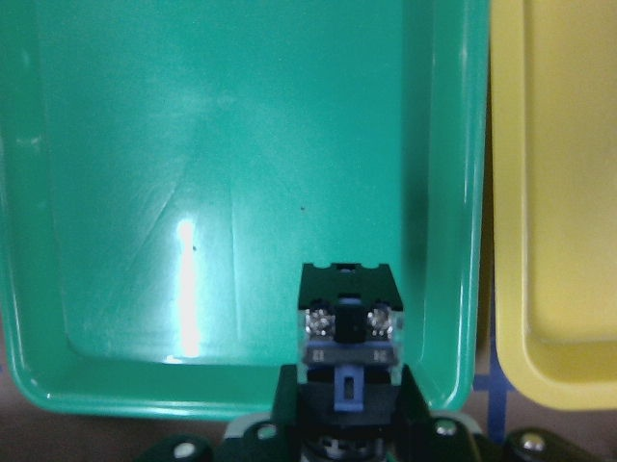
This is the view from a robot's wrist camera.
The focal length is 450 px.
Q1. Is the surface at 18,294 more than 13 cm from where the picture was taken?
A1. yes

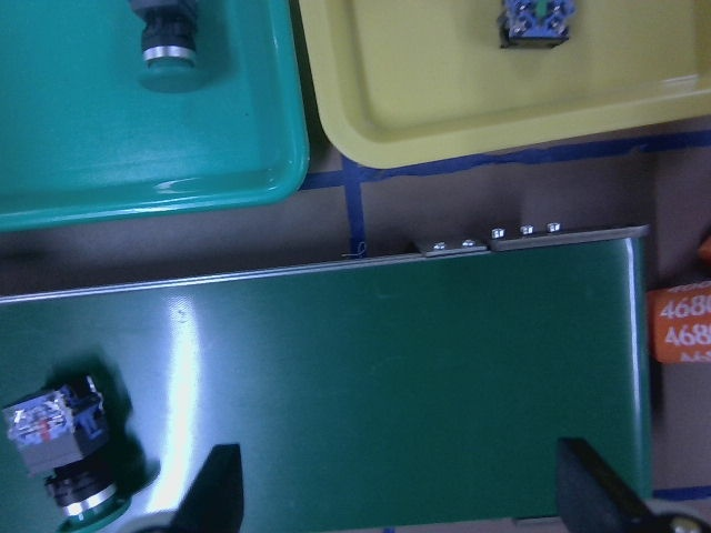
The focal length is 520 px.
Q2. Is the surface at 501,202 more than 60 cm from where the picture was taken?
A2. no

